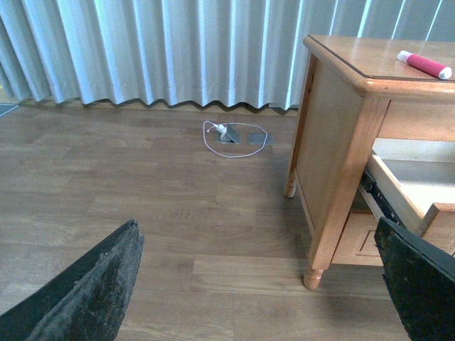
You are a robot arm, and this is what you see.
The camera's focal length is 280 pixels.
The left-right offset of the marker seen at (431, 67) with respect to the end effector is 27.9 centimetres to the right.
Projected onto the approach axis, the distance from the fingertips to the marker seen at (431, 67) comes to 33.9 centimetres.
